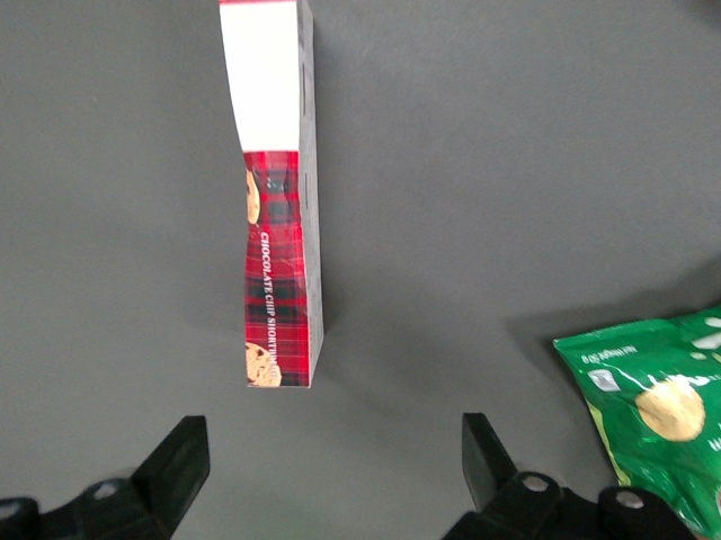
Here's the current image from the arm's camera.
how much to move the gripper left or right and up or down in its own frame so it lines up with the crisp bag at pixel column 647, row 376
In gripper coordinates, pointing the fingers straight at the crisp bag at pixel column 647, row 376 calls for a shift of 20.2 centimetres to the right and 3.5 centimetres down.
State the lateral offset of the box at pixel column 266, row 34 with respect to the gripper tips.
Taken left-right from the claw, the box at pixel column 266, row 34 is located 3.9 centimetres to the left.
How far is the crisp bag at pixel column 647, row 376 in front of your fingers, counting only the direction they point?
The forward distance from the fingertips along the approach axis to the crisp bag at pixel column 647, row 376 is 12.0 centimetres.
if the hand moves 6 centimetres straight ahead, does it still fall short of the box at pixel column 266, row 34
Yes.
